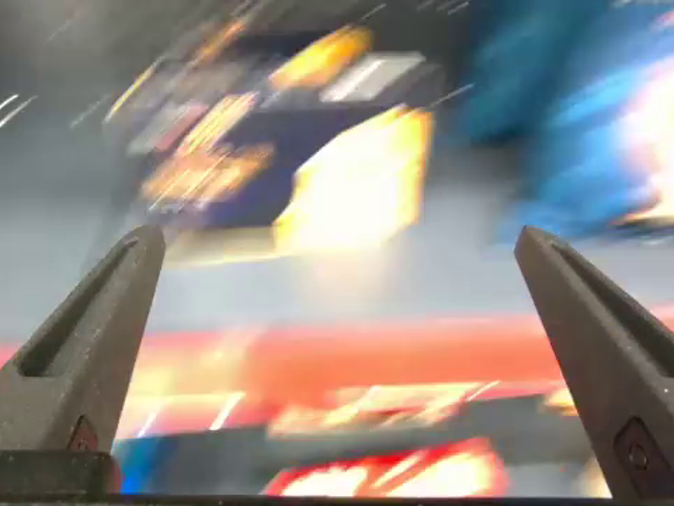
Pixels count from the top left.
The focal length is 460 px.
Looking through the camera, the point at (98, 38) is about 427 millimetres away.
From the viewpoint of this photo, the smeared blue box near (285, 155) is 302 millimetres away.
Of the point at (382, 322) and the point at (136, 259), the one sitting further away is the point at (382, 322).
Seen from the camera, the point at (648, 280) lies at a depth of 302 millimetres.
